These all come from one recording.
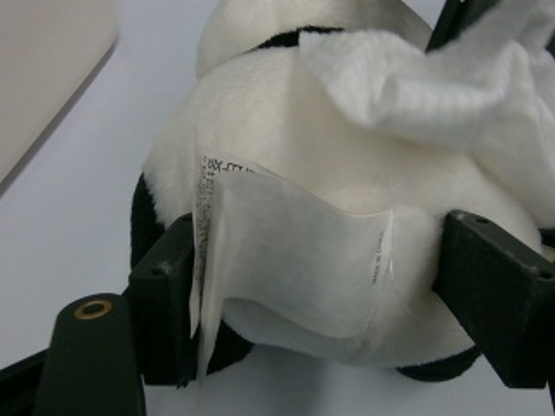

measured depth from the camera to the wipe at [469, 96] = 7.6 cm.
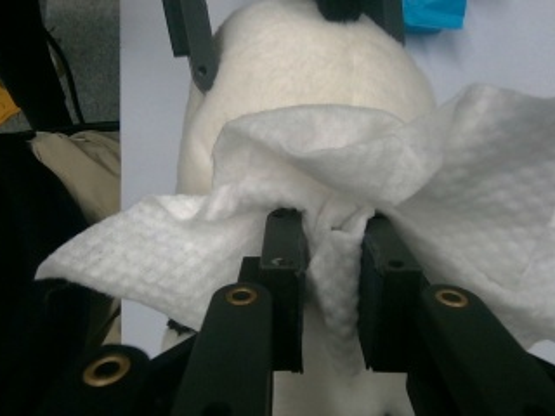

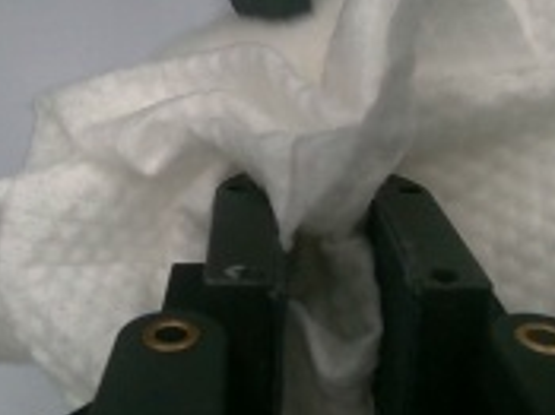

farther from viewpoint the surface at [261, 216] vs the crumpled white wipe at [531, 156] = The crumpled white wipe at [531, 156].
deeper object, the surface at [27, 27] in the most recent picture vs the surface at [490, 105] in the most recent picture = The surface at [27, 27] in the most recent picture.
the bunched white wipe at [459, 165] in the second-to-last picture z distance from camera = 8.6 cm.
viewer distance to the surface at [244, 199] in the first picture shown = 8.3 cm.
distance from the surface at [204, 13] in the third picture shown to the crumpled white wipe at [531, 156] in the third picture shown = 20.1 cm.
